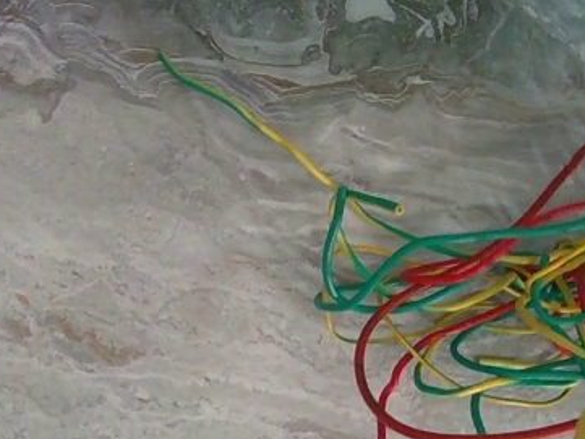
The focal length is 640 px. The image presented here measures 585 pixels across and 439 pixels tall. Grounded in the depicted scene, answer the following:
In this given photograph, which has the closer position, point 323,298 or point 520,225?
point 323,298

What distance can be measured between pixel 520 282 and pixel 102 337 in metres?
0.160

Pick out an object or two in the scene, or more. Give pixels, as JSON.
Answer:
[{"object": "cables", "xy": [529, 302]}]

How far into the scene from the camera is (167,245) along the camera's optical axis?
227 millimetres

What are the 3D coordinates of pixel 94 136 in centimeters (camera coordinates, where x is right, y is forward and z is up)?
(-7.1, 22.2, 3.0)

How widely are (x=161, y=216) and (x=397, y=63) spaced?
4.50 inches

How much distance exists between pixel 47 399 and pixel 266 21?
160 millimetres

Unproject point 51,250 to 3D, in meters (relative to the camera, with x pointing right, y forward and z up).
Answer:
(-0.084, 0.214, -0.011)

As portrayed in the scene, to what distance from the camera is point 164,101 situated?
23.0cm

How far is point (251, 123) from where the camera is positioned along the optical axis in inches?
9.45

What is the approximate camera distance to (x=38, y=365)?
0.210 m

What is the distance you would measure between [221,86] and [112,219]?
0.211ft

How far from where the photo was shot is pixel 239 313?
233 millimetres

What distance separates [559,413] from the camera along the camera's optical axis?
271 millimetres

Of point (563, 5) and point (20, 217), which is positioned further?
point (563, 5)

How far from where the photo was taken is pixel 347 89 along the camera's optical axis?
253 millimetres

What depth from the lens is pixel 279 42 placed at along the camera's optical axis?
0.246 metres
